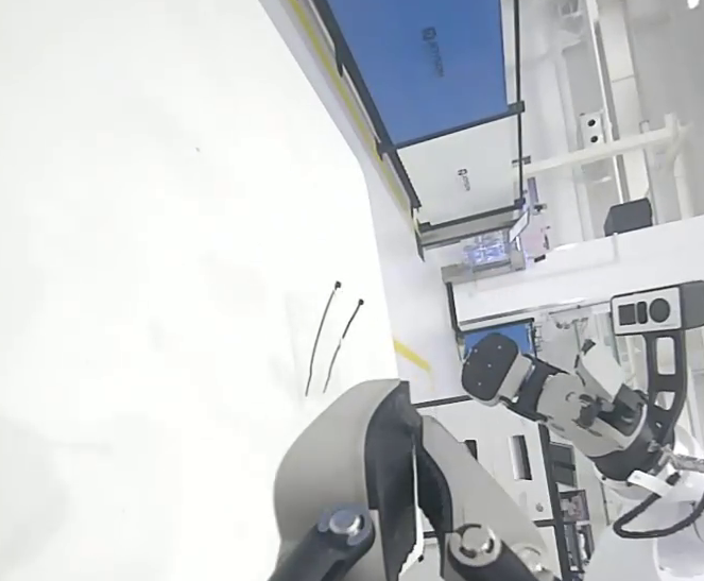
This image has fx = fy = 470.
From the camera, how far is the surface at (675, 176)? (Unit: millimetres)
Roughly 3973 mm.
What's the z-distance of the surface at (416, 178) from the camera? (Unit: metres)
That's 2.958 m.
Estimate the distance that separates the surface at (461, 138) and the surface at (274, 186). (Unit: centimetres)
approx 236.2 cm
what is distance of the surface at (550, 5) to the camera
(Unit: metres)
Roughly 4.250 m.
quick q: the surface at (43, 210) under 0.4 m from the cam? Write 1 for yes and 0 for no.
1
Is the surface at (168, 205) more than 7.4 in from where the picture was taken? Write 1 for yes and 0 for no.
1
